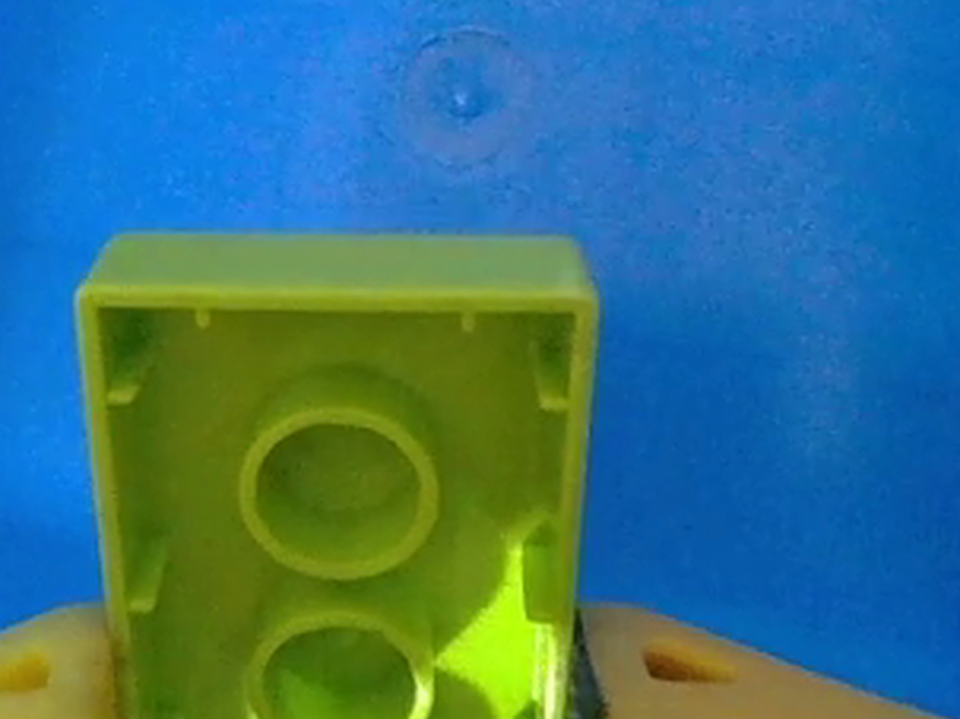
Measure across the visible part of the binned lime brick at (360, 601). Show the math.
True size ~ 3.0 cm
Endpoints: (109, 601), (571, 601)
Apparent size = 571 - 109 = 462 px
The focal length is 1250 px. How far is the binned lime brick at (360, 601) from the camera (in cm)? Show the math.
Distance = focal length * true size / apparent size = 1250 * 3.0 / 462 = 8.1 cm
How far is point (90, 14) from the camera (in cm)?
15.8
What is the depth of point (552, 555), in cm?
7.9
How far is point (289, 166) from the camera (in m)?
0.150
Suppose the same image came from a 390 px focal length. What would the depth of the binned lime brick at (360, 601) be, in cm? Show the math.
Distance = focal length * true size / apparent size = 390 * 3.0 / 462 = 2.5 cm
